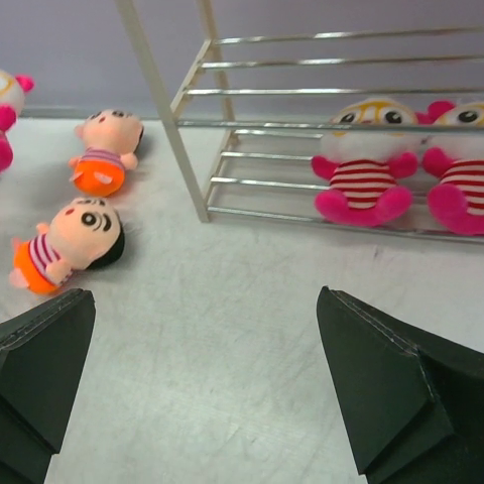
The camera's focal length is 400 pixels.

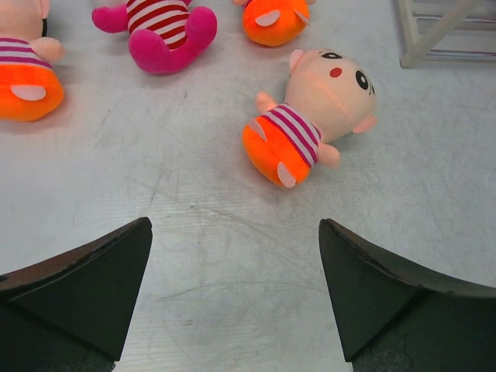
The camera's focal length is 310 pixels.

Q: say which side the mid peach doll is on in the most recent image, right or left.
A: right
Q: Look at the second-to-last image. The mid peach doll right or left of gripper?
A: left
